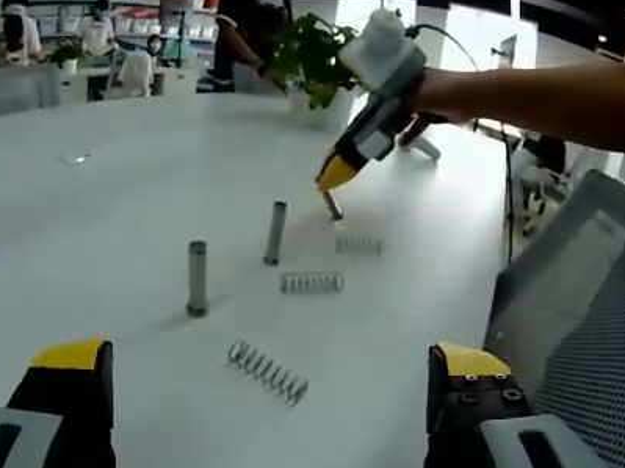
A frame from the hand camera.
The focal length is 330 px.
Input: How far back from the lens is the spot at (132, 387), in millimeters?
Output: 159
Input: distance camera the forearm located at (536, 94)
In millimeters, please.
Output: 249
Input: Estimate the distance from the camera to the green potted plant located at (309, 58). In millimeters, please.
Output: 772
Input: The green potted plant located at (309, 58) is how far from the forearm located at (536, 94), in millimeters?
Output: 656
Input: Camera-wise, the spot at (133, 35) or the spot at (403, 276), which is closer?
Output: spot at (403, 276)
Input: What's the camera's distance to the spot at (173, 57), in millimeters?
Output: 3312
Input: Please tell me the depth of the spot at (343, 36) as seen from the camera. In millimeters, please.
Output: 740
